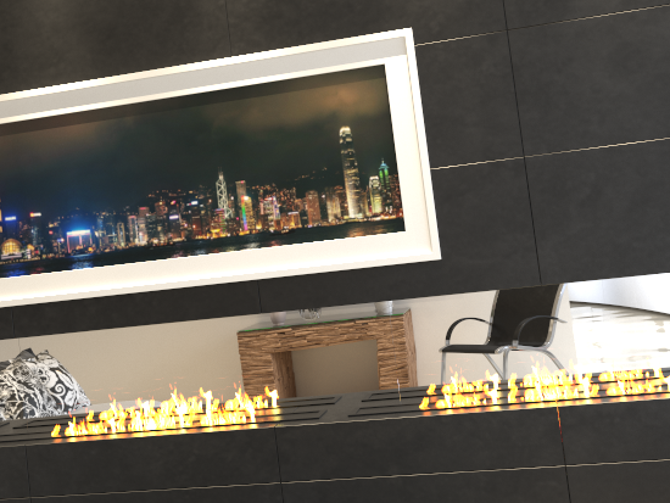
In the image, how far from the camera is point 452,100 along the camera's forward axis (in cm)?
375

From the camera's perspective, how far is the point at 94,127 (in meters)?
3.95

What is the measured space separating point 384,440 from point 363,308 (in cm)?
58

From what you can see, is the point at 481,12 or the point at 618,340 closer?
the point at 481,12

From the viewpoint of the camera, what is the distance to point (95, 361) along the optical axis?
4.36 meters

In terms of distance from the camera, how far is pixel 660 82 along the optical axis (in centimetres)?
364

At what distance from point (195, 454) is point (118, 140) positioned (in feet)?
3.87

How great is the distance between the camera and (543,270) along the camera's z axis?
146 inches

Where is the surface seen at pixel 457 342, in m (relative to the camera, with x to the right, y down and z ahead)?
(0.45, 0.34, 4.13)

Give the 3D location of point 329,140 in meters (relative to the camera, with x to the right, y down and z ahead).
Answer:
(-0.02, -0.39, 3.81)

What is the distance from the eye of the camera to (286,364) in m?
4.24

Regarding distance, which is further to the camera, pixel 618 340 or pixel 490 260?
pixel 618 340

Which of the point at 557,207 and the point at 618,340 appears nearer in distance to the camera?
the point at 557,207

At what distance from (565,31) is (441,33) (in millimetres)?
409

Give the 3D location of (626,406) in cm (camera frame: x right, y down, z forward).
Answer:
(94, 50, 368)

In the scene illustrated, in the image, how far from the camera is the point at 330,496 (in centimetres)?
384

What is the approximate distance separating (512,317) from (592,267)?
50cm

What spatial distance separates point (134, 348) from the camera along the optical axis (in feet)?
14.2

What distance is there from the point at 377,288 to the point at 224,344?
79 centimetres

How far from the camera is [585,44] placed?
367 centimetres

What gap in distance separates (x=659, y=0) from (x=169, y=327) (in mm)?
2169
